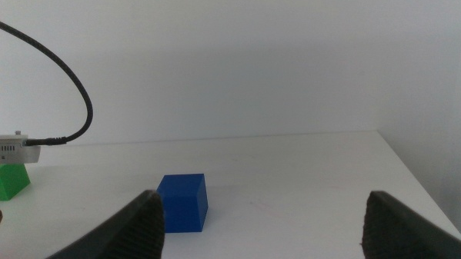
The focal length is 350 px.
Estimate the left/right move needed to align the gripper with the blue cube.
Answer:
Left by 3.0 in
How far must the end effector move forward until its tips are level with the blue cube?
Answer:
Roughly 9.3 in
